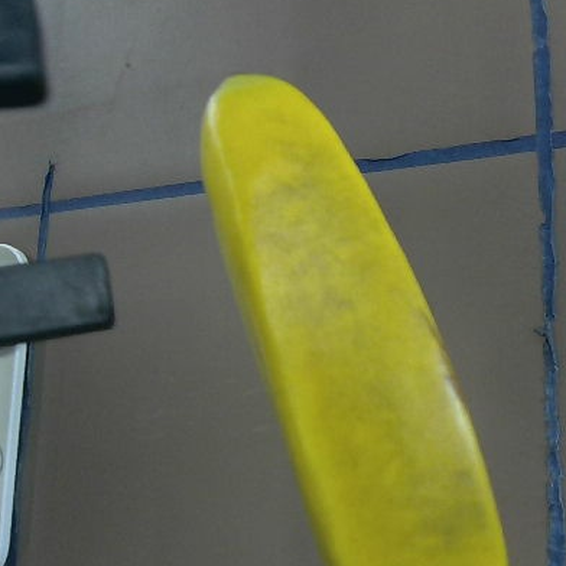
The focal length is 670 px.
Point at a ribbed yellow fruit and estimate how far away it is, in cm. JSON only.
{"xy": [381, 441], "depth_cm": 12.4}
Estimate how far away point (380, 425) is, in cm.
12.5
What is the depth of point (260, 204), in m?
0.140
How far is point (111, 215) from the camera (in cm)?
51.8
